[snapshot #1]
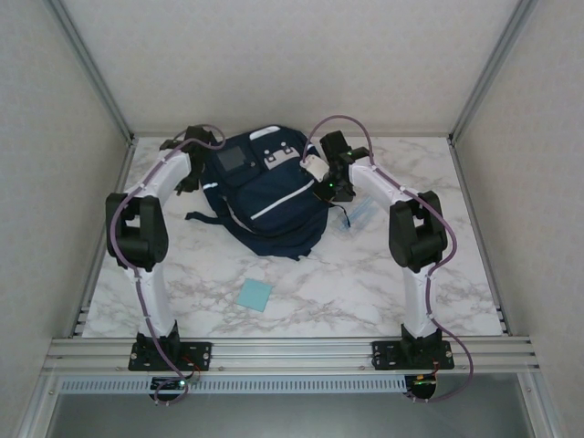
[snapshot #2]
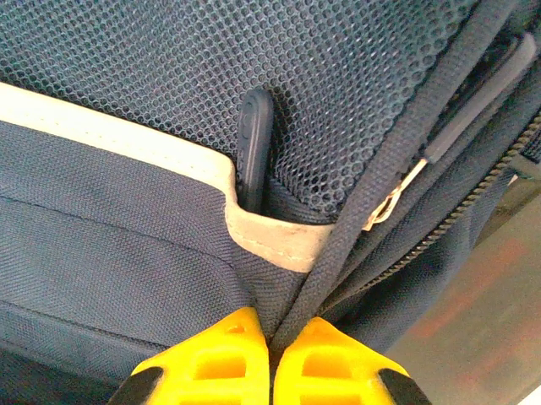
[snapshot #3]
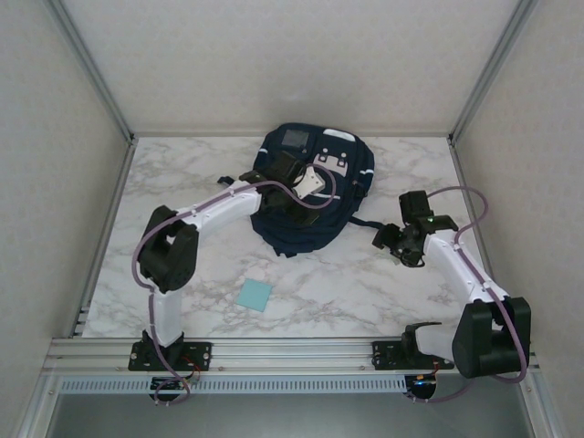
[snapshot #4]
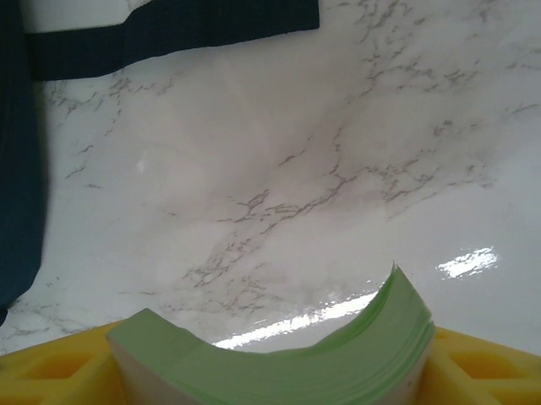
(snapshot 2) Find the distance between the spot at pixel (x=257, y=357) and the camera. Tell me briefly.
Approximately 6.7 cm.
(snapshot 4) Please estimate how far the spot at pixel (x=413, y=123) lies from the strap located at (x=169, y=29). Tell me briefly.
Estimated: 12.3 cm.
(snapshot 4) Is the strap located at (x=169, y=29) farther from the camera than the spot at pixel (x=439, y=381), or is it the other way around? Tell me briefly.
It would be the strap located at (x=169, y=29).
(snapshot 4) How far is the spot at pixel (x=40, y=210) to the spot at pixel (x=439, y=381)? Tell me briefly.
Just about 22.3 cm.
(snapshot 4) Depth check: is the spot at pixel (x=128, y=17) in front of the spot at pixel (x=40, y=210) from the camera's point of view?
yep
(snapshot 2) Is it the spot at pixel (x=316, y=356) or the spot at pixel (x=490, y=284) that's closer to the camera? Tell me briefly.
The spot at pixel (x=316, y=356) is nearer.
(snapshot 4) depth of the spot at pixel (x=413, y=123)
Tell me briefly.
14.4 cm or so.
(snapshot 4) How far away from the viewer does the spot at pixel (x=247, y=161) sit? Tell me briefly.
16.6 cm.
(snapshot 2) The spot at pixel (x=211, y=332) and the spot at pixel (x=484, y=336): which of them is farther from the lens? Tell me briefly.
The spot at pixel (x=484, y=336) sits farther back.
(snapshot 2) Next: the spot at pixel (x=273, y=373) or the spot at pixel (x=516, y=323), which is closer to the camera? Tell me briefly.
It looks like the spot at pixel (x=273, y=373) is nearer.
